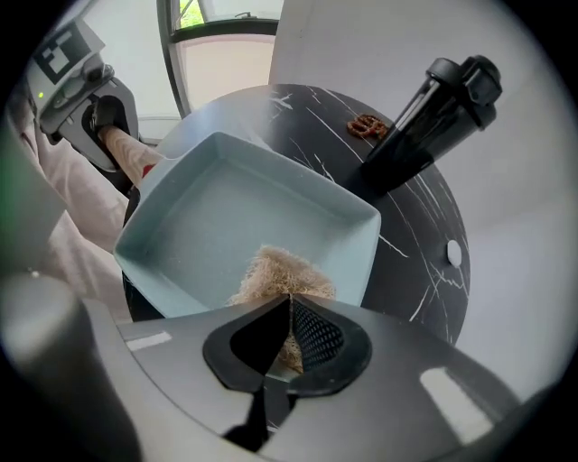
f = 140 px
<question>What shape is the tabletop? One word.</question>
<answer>Round</answer>
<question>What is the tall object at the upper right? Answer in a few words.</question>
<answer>A black bottle</answer>
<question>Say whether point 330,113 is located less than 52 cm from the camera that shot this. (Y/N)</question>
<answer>Y.</answer>
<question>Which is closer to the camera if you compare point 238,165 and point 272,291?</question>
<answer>Point 272,291 is closest.</answer>
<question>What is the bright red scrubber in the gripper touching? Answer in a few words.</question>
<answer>The scrubber is beige, not red; it's touching the pan.</answer>
